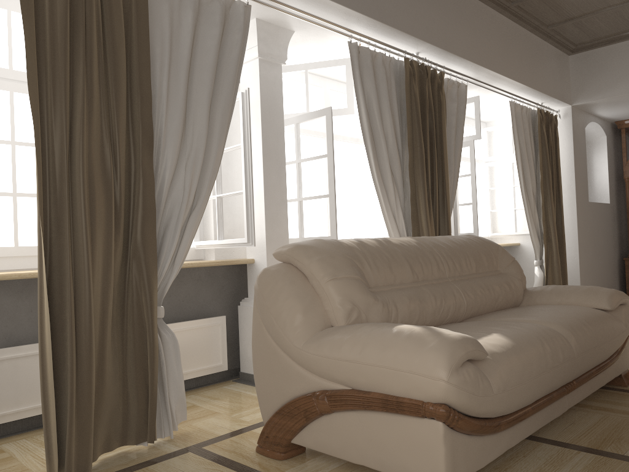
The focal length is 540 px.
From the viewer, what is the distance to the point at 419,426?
176 centimetres

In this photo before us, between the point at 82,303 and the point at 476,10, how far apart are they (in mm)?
3890

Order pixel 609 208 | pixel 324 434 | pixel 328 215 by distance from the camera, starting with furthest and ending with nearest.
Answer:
pixel 609 208 > pixel 328 215 > pixel 324 434

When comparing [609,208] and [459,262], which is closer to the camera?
[459,262]

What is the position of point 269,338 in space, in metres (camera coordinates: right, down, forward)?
(-0.19, 0.43, 2.30)

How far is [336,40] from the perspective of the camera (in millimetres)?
3817

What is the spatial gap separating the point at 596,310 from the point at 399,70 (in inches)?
83.2

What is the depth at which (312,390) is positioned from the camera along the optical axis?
6.89 feet

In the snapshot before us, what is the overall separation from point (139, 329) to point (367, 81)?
89.3 inches

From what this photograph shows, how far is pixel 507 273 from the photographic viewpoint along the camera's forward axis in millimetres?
3314

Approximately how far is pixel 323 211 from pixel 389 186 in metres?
0.93

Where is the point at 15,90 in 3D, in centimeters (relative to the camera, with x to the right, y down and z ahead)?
(-158, -77, 287)

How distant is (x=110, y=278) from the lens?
229 centimetres

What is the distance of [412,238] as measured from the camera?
9.72ft

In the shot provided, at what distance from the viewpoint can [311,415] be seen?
6.83 ft

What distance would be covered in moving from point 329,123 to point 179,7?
1.29 metres

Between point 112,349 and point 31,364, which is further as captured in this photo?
point 31,364

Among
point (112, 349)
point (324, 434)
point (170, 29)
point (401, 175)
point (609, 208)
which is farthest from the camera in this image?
point (609, 208)

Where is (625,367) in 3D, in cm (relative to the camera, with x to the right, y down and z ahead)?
(178, 75, 311)

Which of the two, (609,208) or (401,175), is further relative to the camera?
(609,208)

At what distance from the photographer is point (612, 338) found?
9.16 feet

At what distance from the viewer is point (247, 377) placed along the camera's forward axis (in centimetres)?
353

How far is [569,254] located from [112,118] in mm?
5311
